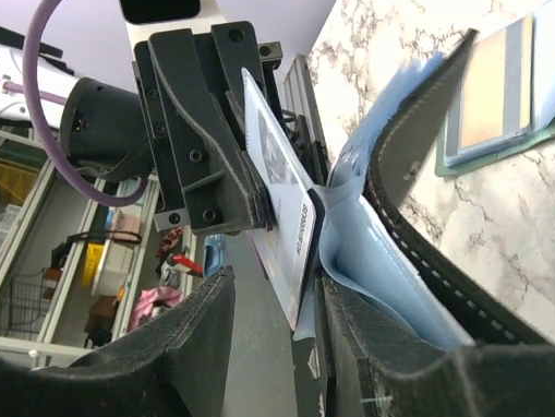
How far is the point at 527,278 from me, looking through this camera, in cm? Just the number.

25.0

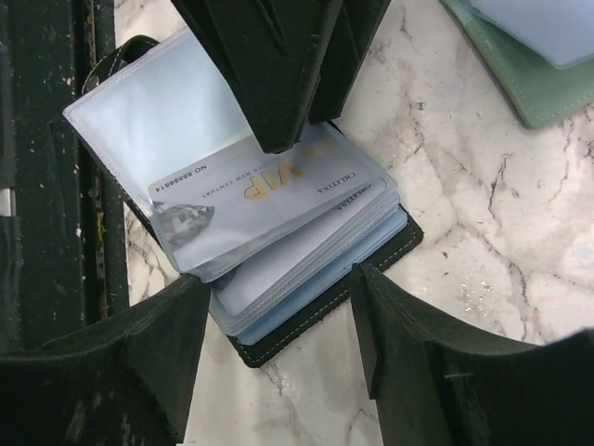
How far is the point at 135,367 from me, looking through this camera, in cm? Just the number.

8.2

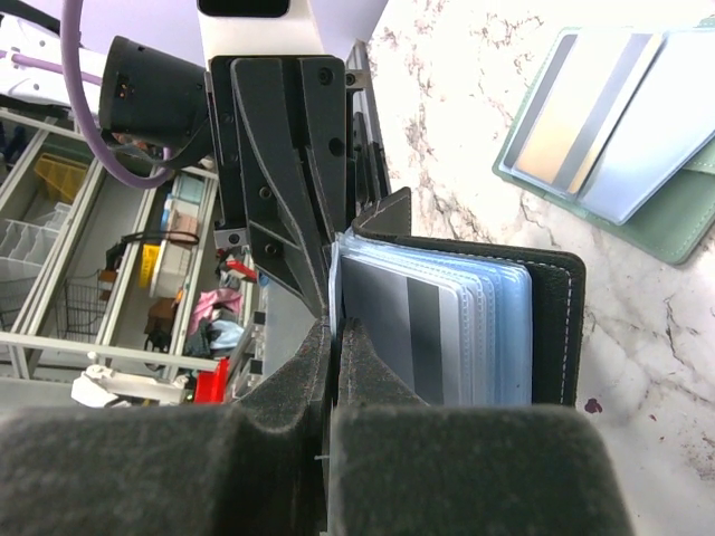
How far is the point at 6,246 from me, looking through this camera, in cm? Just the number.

222.5

